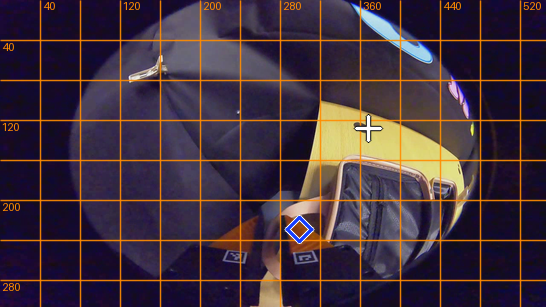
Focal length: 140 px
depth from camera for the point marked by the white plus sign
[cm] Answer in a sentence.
The camera sees the point marked by the white plus sign at a depth of 34.3 cm.
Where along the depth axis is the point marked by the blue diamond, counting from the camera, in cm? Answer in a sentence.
The image puts the point marked by the blue diamond at a depth of 10.0 cm.
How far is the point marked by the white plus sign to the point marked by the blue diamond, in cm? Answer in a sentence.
Taking depth into account, the point marked by the white plus sign and the point marked by the blue diamond are 39.5 cm apart.
